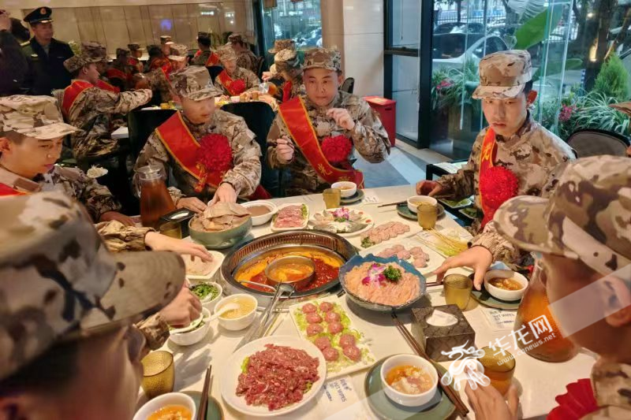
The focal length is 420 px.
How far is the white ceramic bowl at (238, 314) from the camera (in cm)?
142.1
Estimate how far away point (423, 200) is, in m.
2.23
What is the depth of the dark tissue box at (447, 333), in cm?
125.6
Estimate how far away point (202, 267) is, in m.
1.81
